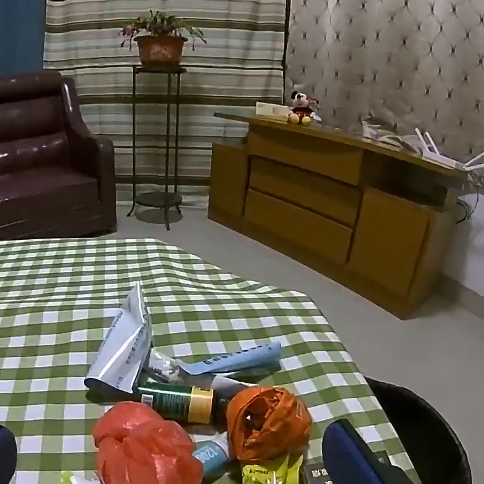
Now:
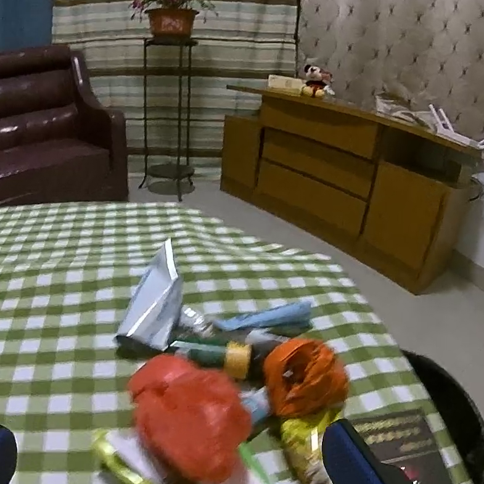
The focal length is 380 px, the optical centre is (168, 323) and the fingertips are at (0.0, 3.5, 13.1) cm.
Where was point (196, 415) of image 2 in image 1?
[146, 467]
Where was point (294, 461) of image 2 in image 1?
out of view
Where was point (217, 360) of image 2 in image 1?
[181, 405]
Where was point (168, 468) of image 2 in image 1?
out of view
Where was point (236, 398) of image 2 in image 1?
[188, 449]
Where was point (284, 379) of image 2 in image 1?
[244, 425]
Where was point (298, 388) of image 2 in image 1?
[257, 434]
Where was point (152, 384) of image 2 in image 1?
[113, 431]
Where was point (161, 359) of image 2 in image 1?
[125, 405]
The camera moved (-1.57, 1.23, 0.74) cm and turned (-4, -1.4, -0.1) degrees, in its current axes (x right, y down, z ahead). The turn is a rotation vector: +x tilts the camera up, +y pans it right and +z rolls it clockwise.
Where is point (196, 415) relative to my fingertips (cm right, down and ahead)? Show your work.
Same point in image 1: (146, 467)
Lens distortion: small
Corrected for the turn = (146, 467) rotated by (4, 1.4, 0.1) degrees = (155, 437)
Parallax in x = 155 - 196 = -41 px
Pixels from centre = 155 - 168 = -13 px
Depth = (focal length × move right - pixels from centre × move ahead) / parallax = (380 × (-1.57) - (-13) × 0.74) / (-41) = (-596.6 - (-9.62)) / (-41) = -586.98 / (-41) = 14.3 cm
Right of the camera = (x - centre x) × depth / focal length = (196 - 168) × 14.3 / 380 = 1.1 cm
Down from the camera = (y - centre y) × depth / focal length = (415 - 323) × 14.3 / 380 = 3.5 cm
Offset = (right, down, depth) - fingertips = (1.1, 3.5, 14.3) - (0.0, 3.5, 13.1) = (1.1, 0.0, 1.2) cm
Would the fingertips close on that exact spot? maybe
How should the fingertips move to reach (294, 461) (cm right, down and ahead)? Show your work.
Same point in image 1: out of view, so can't triangulate
Depth by eye ≈ 17.9 cm
Right of the camera ≈ 6.5 cm
Down from the camera ≈ 7.1 cm
Offset = (right, down, depth) - fingertips = (6.5, 7.1, 17.9) - (0.0, 3.5, 13.1) = (6.5, 3.6, 4.8) cm
Would the fingertips close on that exact spot? no
